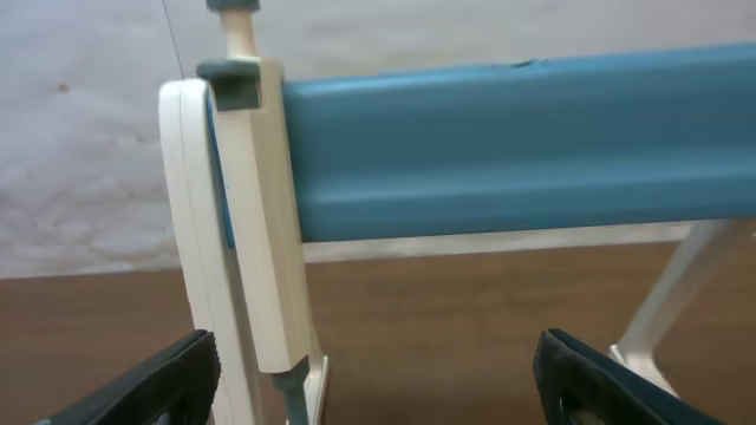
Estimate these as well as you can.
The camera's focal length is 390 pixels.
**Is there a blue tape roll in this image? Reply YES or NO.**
NO

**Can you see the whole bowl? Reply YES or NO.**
NO

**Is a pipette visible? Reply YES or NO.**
YES

